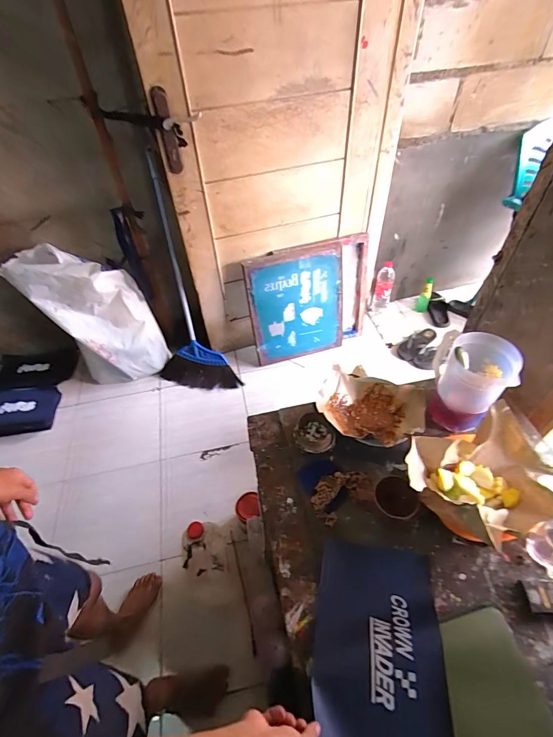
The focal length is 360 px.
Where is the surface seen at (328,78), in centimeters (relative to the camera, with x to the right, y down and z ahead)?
(18.5, -102.3, 127.4)

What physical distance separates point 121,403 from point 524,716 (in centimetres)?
184.3

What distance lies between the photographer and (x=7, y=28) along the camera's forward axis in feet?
3.753

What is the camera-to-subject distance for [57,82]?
1220 mm

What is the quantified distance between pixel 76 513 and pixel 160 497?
33.2 cm

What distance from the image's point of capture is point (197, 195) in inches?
55.97

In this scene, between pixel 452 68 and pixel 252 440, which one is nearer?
pixel 252 440

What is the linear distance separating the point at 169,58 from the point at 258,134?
36.1 cm

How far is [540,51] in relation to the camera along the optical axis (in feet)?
4.857

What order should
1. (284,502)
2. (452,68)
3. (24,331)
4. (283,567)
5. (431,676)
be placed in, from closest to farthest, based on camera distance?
(431,676) → (283,567) → (284,502) → (452,68) → (24,331)

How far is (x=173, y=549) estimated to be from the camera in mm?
1383

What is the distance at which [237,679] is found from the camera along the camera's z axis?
1073 millimetres

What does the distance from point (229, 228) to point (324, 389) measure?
3.282 feet

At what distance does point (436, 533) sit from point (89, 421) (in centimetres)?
170.7

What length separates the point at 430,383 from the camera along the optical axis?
981 mm

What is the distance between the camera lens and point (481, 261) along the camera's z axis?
2.138 m

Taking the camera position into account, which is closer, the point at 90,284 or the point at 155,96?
the point at 155,96

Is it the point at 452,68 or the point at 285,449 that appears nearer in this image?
the point at 285,449

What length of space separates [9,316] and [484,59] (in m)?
2.515

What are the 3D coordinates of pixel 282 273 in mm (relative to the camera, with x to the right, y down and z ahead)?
(27, -451, 1703)

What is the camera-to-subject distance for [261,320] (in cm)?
185.1

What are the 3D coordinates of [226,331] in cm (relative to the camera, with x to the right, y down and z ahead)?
(-27.7, -20.7, 200.3)

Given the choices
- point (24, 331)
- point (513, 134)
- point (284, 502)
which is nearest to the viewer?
point (284, 502)
